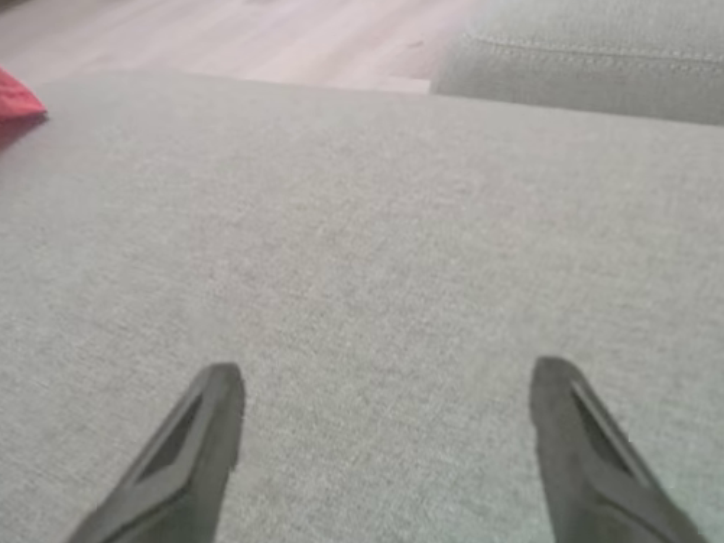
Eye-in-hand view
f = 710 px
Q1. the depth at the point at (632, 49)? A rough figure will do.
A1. around 46 cm

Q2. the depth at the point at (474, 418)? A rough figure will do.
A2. around 17 cm

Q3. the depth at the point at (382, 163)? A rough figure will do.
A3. around 30 cm

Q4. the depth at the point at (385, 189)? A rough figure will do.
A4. around 28 cm

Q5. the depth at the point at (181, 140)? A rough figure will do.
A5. around 35 cm

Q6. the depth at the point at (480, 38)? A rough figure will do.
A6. around 52 cm

